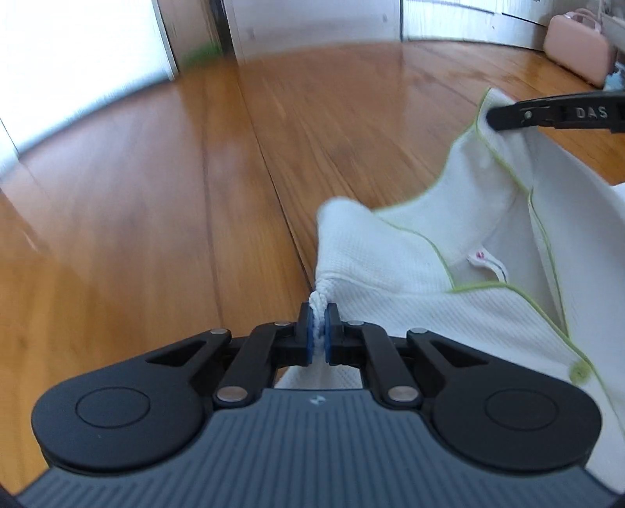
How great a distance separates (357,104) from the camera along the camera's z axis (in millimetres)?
359

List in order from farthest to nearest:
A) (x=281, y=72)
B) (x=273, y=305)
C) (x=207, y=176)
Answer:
(x=281, y=72) → (x=207, y=176) → (x=273, y=305)

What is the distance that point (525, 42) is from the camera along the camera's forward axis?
638mm

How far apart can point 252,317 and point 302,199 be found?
0.375 feet

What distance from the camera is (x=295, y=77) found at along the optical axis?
44.2 cm

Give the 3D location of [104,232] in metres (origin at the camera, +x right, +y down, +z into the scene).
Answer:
(-0.234, -0.016, 0.257)

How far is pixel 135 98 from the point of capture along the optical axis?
52.3 centimetres

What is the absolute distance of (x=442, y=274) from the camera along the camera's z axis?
185mm

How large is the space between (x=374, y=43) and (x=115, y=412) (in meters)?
0.778

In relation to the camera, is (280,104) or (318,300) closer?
(318,300)

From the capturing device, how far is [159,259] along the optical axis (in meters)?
0.228

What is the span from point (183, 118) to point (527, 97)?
61.6 centimetres

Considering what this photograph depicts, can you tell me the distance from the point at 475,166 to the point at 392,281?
124mm

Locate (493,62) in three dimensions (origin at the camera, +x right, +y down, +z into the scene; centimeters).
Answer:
(44.1, -46.1, 51.4)

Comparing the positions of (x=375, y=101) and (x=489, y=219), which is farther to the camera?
(x=375, y=101)

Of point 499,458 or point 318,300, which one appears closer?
point 499,458

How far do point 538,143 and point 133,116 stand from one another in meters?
0.629

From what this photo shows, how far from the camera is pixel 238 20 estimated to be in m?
0.493

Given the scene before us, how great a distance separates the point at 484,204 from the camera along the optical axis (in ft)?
0.675

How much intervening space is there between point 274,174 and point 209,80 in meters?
0.381

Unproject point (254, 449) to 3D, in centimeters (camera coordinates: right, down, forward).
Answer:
(-1.2, 3.8, 4.4)

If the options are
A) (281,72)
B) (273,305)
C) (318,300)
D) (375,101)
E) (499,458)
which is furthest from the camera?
(281,72)

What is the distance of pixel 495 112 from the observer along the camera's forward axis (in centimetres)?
17.5
